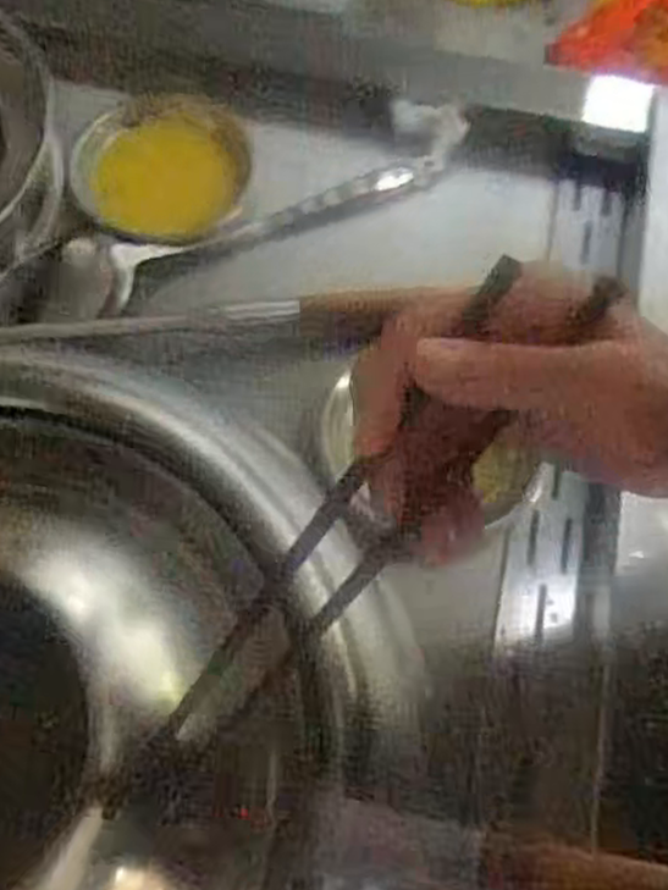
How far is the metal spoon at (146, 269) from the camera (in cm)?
75.1
